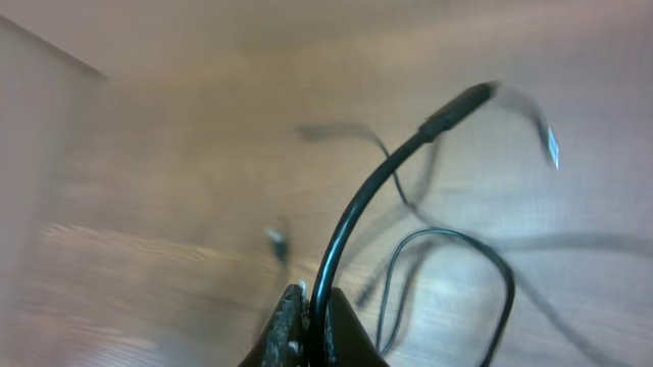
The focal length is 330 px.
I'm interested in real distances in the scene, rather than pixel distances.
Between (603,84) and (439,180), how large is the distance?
0.667 feet

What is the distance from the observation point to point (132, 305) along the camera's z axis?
0.577 m

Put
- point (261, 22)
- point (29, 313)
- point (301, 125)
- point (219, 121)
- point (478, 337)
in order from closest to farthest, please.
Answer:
point (478, 337), point (301, 125), point (261, 22), point (219, 121), point (29, 313)

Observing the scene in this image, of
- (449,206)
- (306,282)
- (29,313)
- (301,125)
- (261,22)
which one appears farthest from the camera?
(29,313)

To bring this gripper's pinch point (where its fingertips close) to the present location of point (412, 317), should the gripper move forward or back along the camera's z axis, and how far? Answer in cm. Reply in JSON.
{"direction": "forward", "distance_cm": 28.7}

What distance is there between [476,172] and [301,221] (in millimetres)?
240

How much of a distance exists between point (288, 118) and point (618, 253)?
44.3cm

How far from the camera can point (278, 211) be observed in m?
0.499

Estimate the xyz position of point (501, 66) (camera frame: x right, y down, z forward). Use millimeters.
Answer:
(224, -145, 415)

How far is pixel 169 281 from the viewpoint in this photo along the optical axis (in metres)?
0.554

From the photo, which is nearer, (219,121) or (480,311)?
(480,311)

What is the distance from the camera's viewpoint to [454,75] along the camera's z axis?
43.7cm

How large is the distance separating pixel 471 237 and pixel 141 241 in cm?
56.0

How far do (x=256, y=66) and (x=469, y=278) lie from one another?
488 mm

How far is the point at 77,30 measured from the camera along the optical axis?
0.664m

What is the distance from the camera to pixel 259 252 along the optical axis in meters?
0.493

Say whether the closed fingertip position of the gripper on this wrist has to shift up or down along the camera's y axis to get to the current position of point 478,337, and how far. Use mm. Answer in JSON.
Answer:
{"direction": "down", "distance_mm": 131}

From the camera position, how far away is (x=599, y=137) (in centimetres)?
35.1

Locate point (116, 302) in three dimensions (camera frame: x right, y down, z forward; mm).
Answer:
(-376, 219, 596)

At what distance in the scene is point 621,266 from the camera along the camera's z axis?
0.315m

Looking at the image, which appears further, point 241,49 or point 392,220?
point 241,49

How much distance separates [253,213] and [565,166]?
16.20 inches

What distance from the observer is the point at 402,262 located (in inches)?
15.87

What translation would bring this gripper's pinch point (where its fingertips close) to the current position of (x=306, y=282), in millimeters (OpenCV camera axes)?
(-23, 102, 355)

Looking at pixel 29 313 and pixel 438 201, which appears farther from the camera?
pixel 29 313

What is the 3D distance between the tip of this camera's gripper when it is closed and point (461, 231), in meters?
0.332

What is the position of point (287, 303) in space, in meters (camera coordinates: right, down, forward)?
(-0.009, 0.029, 0.079)
